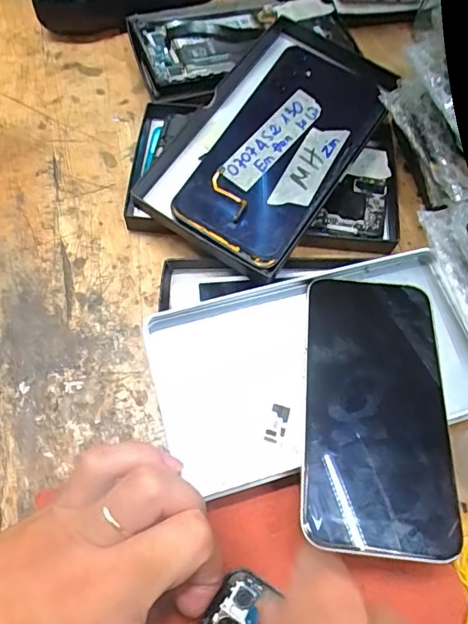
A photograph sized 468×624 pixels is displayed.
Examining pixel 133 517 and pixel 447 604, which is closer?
pixel 133 517

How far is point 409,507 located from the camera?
0.697 ft

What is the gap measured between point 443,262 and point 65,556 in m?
0.241

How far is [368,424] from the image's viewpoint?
0.232m

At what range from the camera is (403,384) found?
0.242m

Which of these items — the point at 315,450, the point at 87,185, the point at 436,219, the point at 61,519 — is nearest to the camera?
the point at 61,519

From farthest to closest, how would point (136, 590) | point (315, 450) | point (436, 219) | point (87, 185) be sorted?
point (87, 185) → point (436, 219) → point (315, 450) → point (136, 590)

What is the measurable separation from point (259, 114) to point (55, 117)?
15.5cm

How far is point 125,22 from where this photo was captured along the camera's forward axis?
361mm

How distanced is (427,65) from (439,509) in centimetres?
22.6

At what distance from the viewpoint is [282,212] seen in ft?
0.959

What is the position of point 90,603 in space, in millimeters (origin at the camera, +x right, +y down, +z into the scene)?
(-55, 111, 182)

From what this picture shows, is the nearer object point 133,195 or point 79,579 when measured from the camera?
point 79,579

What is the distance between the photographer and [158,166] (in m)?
0.303

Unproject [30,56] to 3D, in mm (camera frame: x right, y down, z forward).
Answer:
(-158, -198, 370)

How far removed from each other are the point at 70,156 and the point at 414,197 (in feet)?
0.803

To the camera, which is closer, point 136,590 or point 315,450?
point 136,590

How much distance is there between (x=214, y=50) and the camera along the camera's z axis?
1.107 ft

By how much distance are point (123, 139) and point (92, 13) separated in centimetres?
9.7

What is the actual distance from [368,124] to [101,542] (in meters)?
0.282

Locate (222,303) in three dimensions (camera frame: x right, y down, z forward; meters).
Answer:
(-0.007, -0.005, 0.274)

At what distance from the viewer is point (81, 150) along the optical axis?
0.341 meters

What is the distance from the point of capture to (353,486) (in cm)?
21.8
